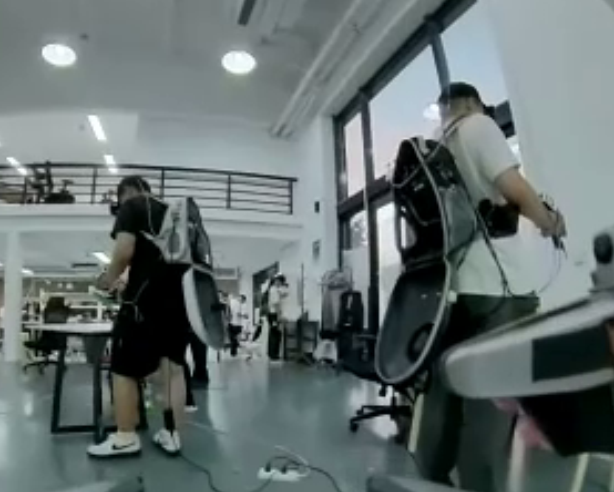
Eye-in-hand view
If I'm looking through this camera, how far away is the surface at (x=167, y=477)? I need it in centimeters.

Around 134.2 centimeters.

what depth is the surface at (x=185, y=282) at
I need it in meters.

Roughly 1.589 meters.

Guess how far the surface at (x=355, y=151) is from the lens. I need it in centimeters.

The surface at (x=355, y=151) sits about 595.3 centimeters away.

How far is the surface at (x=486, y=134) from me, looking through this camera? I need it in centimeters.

I'd say 121.2 centimeters.

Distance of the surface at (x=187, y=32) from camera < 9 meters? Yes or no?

yes

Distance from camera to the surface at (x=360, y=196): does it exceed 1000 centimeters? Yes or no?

no

